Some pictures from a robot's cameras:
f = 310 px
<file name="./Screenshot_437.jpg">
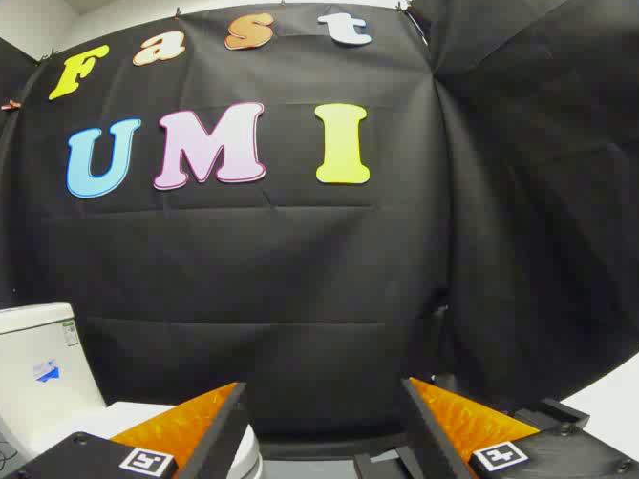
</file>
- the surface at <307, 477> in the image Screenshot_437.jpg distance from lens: 68.0cm
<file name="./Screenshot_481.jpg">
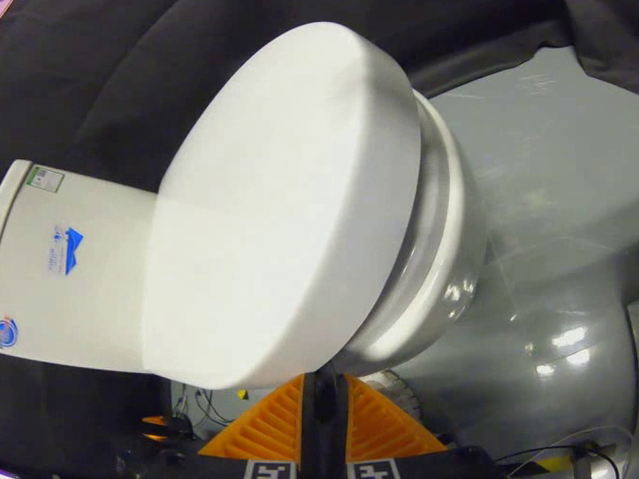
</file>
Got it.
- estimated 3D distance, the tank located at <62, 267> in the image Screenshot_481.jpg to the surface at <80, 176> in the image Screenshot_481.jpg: 18.1cm
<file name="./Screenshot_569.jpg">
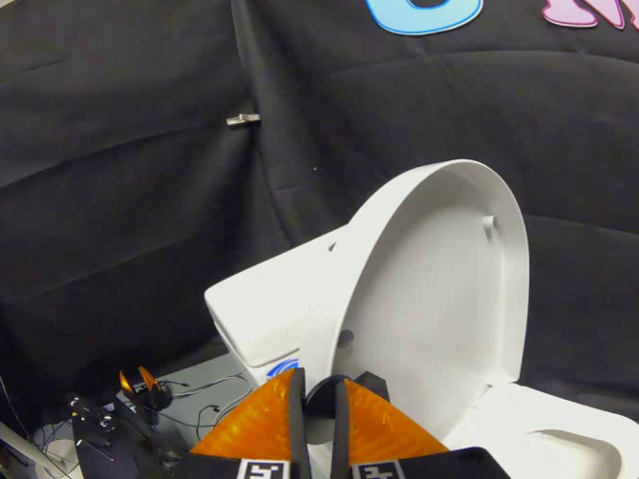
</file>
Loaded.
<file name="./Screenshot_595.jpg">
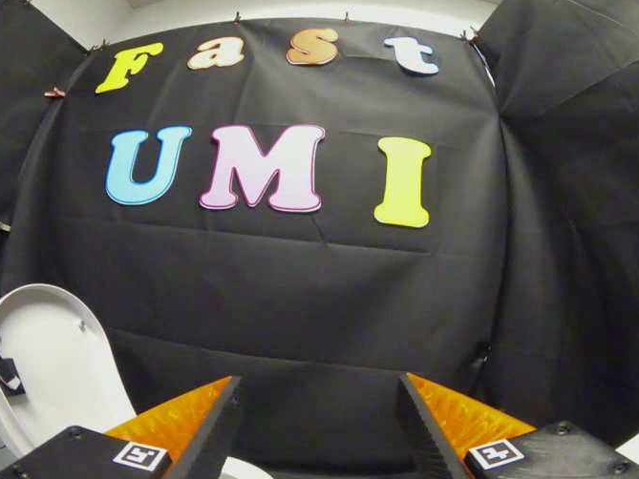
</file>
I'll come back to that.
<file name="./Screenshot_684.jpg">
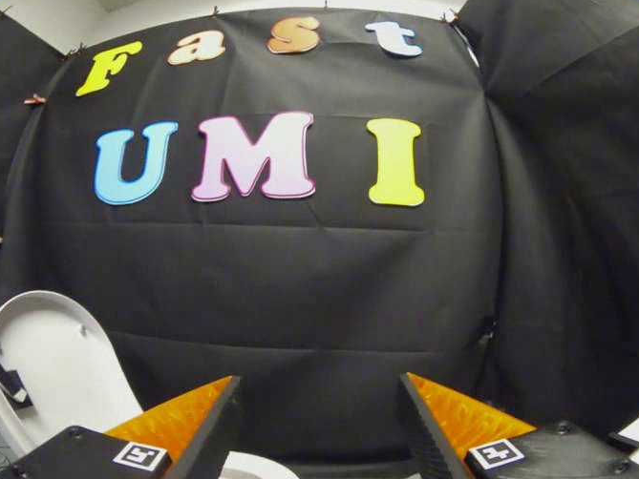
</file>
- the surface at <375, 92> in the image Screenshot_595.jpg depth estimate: 98.7cm
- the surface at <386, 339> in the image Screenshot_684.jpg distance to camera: 78.7cm
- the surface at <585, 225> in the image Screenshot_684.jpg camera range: 57.5cm
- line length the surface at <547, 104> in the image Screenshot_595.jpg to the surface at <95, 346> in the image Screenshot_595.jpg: 138.6cm
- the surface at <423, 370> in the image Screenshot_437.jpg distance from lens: 89.4cm
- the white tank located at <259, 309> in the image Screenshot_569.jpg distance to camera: 23.4cm
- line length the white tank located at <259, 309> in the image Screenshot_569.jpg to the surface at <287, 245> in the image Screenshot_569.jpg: 98.4cm
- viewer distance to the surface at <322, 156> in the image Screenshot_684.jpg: 88.6cm
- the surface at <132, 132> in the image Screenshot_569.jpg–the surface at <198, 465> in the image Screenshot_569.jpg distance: 104.3cm
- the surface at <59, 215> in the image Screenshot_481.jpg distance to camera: 36.4cm
